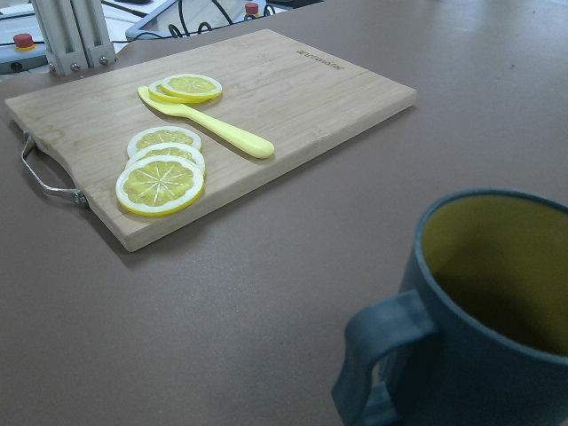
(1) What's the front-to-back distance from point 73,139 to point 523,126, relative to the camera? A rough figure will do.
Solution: 8 cm
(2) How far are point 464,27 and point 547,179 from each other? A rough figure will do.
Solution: 39 cm
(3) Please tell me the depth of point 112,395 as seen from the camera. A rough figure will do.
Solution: 20 cm
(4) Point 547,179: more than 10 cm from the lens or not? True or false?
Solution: True
